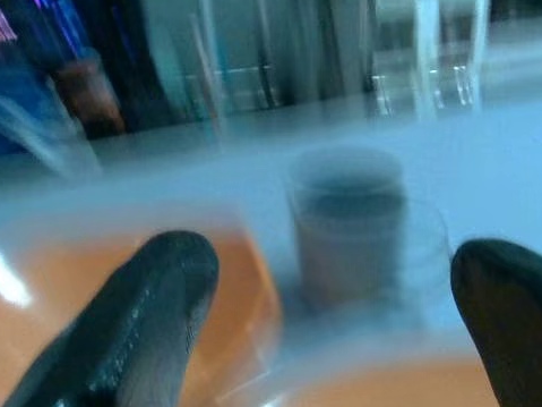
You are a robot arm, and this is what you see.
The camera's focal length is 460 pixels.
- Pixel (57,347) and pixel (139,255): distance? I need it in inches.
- 0.9 in
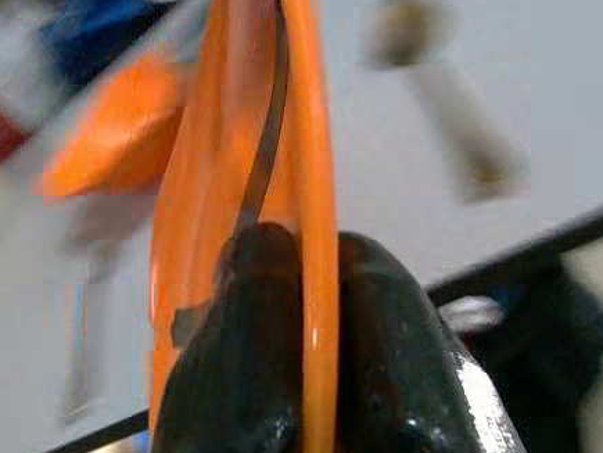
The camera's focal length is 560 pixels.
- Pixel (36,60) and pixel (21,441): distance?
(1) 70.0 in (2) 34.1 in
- 2
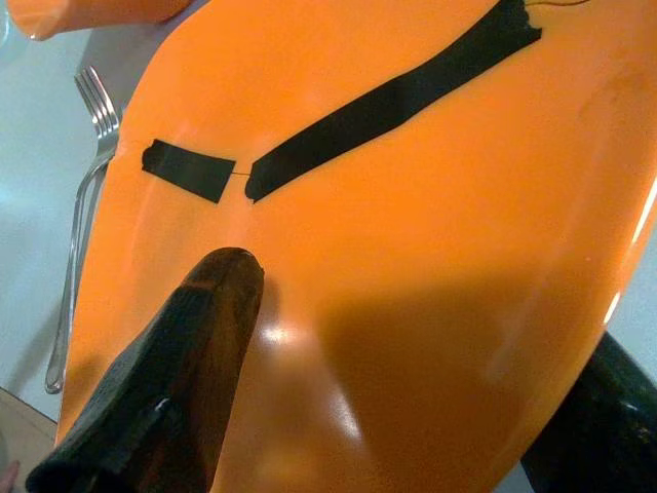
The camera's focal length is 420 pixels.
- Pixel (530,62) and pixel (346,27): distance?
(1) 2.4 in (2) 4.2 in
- 1
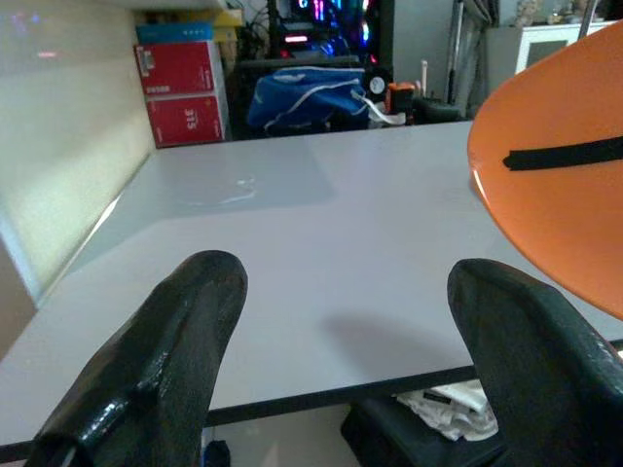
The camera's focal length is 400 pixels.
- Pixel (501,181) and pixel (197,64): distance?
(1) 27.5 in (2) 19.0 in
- 1
